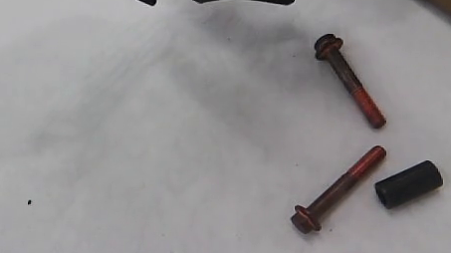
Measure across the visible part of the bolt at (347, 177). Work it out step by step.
Actual size ≈ 7.3 cm
Edge pixels: (298, 228), (379, 146)
Size in the image = √((379 - 298)² + (228 - 146)²) = 115 px
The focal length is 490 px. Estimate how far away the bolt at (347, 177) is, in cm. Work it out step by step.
Depth = focal length × actual size / size in the image = 490 × 7.3 / 115 = 31.1 cm
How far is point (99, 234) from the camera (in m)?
0.35
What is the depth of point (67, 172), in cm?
37.9
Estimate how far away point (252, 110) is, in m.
0.35
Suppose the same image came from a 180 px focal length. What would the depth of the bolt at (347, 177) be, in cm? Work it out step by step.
Depth = focal length × actual size / size in the image = 180 × 7.3 / 115 = 11.4 cm
